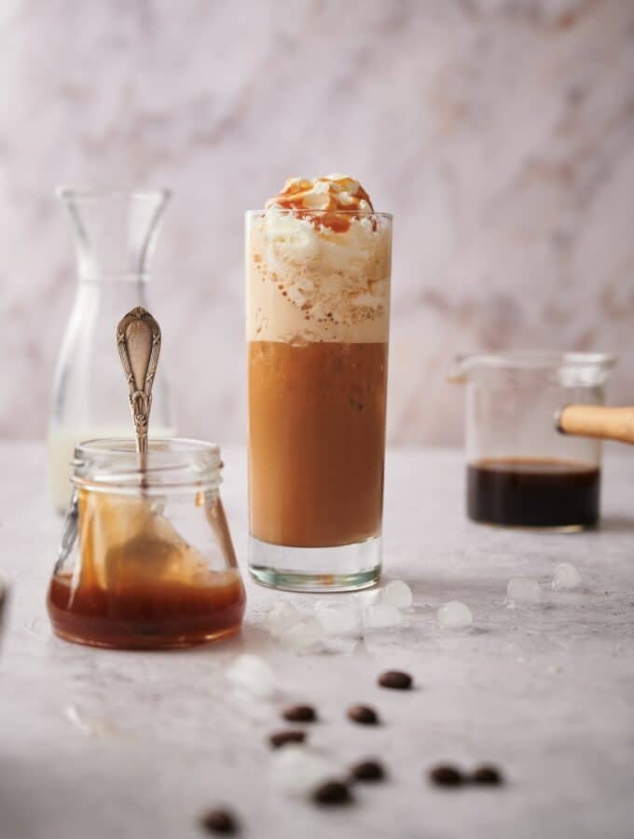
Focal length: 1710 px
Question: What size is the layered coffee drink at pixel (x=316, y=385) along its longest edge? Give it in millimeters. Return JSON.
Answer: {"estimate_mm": 176}

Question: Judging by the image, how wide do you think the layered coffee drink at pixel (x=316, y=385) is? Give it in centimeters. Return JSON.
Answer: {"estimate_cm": 6}

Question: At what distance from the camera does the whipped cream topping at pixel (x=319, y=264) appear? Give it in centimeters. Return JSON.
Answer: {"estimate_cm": 72}

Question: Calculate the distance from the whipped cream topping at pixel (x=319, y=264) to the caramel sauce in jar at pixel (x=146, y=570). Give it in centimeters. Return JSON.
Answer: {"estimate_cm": 16}

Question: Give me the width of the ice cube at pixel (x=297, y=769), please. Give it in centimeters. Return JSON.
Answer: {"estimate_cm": 2}

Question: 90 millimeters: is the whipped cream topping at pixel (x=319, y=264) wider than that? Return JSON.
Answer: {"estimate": false}

